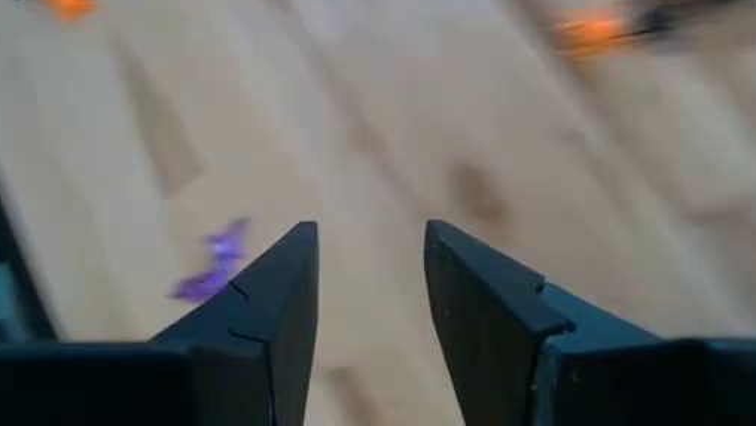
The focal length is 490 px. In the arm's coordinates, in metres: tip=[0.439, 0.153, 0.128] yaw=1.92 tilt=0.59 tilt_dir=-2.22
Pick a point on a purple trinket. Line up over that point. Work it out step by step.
Purple trinket: at (219, 270)
Going straight down, the gripper lands at: (447, 230)
Error right in the picture: about -0.123 m
Error up in the picture: about -0.023 m
Picture right, in the arm's axes = (cos(yaw), sin(yaw)) = (cos(1.92), sin(1.92)) = (-0.342, 0.940)
Picture up, in the arm's axes = (-sin(yaw), cos(yaw)) = (-0.940, -0.342)
Move = error right * picture right + error up * picture up = -0.123 * (-0.342, 0.940) + (-0.023) * (-0.940, -0.342) = (0.064, -0.108) m
Target = tip + move = (0.439, 0.153) + (0.064, -0.108) = (0.503, 0.045) m
Distance to move = sqrt(0.064^2 + (-0.108)^2) = 0.126 m
Already lined up (within 0.02 m)? 0.126 >= 0.02, so no
